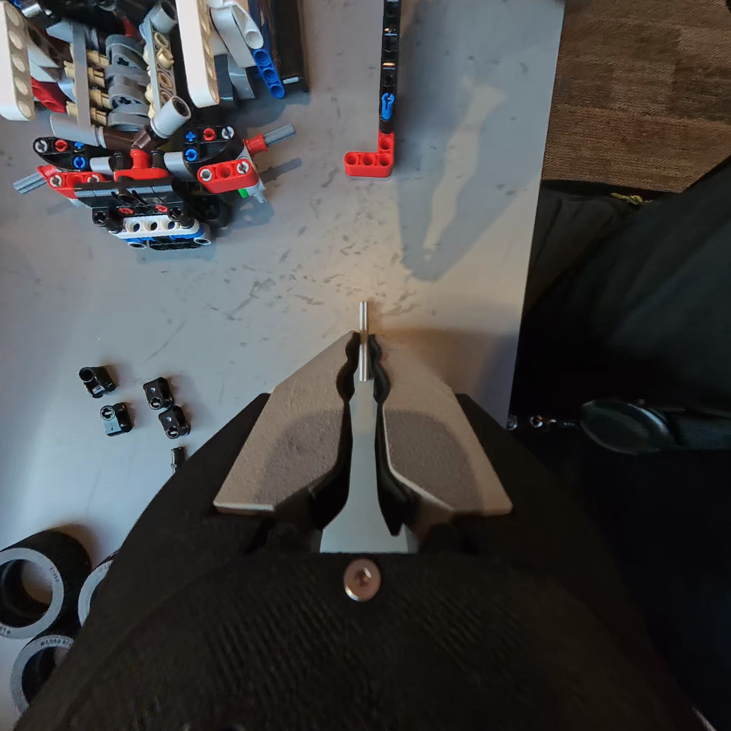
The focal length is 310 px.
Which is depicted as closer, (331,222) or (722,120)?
(331,222)

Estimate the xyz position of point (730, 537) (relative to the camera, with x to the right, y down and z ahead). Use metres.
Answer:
(0.139, 0.065, 0.117)

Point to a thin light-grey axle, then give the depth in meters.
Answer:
[363, 320], 0.152 meters

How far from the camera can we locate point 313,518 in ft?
0.231

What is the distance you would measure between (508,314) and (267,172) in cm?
14.3

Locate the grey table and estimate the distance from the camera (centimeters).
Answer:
[276,300], 15.6 centimeters

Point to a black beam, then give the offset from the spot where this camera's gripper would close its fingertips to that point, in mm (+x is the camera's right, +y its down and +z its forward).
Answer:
(389, 63), offset (11, -124, -11)

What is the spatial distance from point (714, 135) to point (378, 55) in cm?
124.4

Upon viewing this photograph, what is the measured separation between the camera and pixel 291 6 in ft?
0.479

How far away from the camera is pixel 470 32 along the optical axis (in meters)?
0.156

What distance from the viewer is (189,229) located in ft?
0.452

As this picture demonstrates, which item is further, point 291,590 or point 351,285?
point 351,285

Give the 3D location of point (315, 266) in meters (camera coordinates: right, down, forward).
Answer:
(-0.025, -0.050, 0.156)

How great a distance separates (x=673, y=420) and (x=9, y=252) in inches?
12.51

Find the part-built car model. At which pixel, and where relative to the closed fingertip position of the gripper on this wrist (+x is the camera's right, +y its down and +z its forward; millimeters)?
[130,130], offset (-100, -85, -22)

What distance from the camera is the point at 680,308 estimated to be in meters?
0.135

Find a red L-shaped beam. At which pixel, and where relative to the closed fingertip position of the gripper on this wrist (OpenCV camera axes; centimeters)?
(367, 160), offset (0.1, -8.7, 0.0)

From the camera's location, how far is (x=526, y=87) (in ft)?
0.510

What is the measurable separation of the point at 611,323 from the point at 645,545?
10.8 centimetres

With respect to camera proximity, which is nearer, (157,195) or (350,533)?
(157,195)

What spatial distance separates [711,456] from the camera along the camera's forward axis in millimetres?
122

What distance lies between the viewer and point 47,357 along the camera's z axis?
15.7 cm
